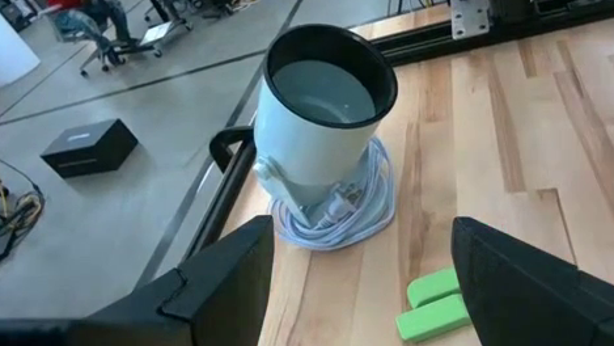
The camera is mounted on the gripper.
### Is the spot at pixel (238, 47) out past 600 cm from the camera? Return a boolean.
False

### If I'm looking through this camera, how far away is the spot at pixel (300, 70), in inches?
15.3 in

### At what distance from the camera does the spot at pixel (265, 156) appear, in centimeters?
38.3 cm

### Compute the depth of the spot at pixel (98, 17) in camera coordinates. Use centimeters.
382.4 cm

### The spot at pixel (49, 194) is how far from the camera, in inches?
112.7 in

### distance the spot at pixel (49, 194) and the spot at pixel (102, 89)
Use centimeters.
137.0 cm

